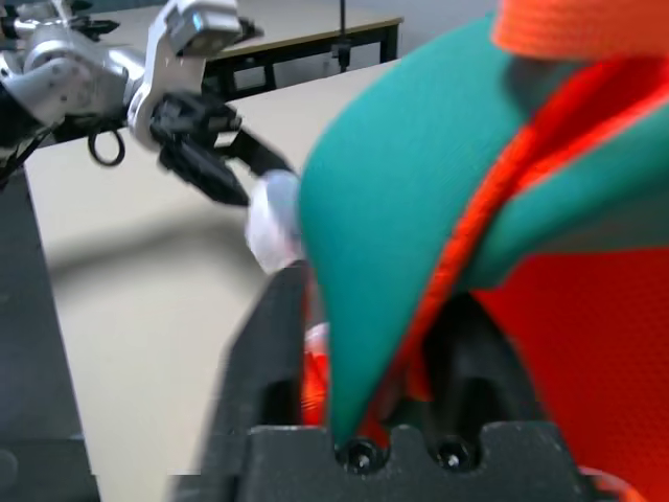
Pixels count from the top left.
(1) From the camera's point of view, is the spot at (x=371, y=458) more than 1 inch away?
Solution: Yes.
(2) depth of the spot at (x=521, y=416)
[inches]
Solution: 2.7
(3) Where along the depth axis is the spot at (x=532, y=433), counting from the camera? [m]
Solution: 0.064
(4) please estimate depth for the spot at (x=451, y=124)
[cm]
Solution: 8.1
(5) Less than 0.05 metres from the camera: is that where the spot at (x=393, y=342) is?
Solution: No.
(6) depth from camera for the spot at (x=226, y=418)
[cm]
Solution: 6.6
